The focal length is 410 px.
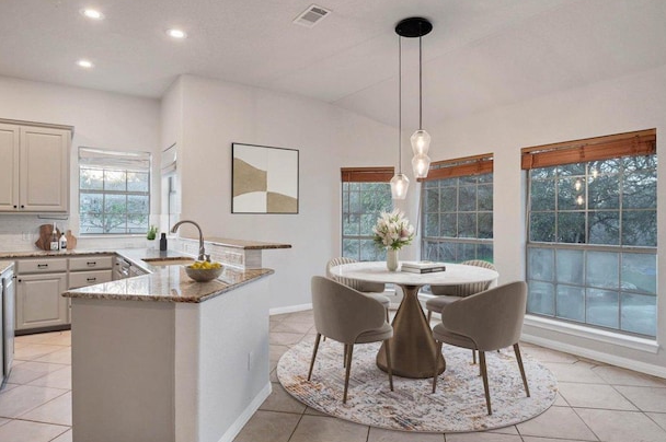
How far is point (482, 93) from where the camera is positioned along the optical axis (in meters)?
4.24

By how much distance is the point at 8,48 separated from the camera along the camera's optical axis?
3.79 meters

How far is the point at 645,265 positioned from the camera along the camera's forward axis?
3448 millimetres

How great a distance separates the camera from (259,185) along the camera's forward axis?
492 cm

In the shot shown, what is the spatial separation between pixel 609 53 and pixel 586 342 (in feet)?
8.13

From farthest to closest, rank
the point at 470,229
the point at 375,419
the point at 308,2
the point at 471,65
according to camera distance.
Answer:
the point at 470,229
the point at 471,65
the point at 308,2
the point at 375,419

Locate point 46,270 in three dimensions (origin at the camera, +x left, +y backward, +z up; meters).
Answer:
(3.04, -4.31, -0.53)

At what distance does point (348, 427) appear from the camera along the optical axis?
2.41 meters

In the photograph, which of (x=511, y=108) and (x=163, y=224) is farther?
(x=163, y=224)

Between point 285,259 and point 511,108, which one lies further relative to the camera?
point 285,259

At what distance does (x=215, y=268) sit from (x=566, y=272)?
341cm

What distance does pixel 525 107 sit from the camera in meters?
4.14

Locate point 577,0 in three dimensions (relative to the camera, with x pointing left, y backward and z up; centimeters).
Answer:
(-172, -286, 155)

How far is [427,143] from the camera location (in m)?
3.08

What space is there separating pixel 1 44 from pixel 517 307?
488 cm

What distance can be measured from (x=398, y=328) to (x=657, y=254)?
84.9 inches

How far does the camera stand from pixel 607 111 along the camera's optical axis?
139 inches

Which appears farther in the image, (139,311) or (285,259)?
(285,259)

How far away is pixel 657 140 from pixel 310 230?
11.9ft

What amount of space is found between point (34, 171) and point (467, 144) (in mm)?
4853

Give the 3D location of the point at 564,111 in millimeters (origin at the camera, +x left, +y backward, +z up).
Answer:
(-2175, -3827, 1034)

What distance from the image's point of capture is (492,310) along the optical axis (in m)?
2.60

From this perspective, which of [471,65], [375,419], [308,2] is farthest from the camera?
[471,65]
